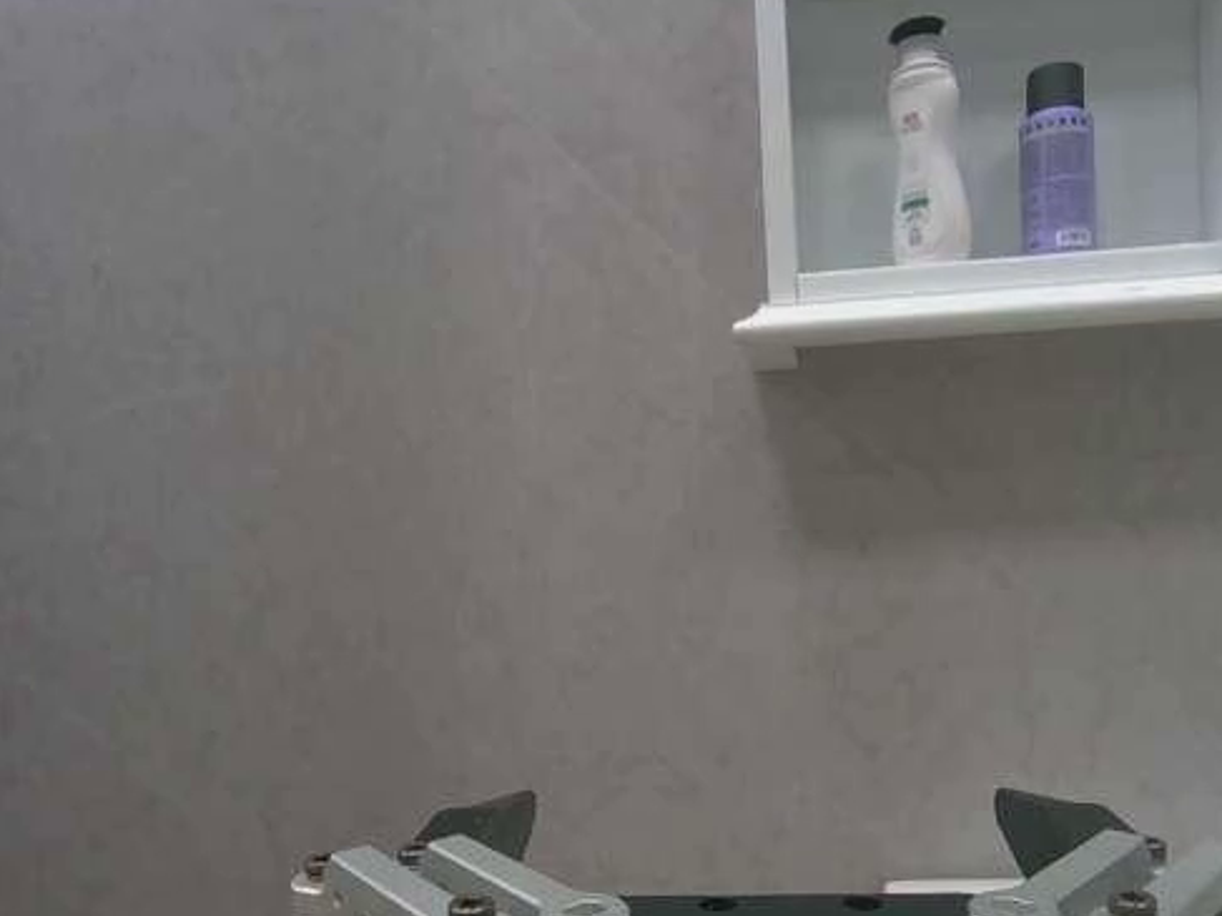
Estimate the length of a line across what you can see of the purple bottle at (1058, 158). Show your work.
Real size ≈ 4.1 cm
Edge pixels: (1023, 159), (1093, 158)
Apparent size = sqrt((1093 - 1023)^2 + (159 - 158)^2) = 70 px
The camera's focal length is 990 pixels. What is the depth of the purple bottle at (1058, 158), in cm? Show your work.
Depth = focal length * real size / apparent size = 990 * 4.1 / 70 = 58.0 cm
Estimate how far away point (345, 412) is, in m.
0.725
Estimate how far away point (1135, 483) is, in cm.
65.9
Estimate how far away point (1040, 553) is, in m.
0.671
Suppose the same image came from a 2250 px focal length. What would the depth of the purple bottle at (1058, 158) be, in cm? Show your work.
Depth = focal length * real size / apparent size = 2250 * 4.1 / 70 = 131.8 cm
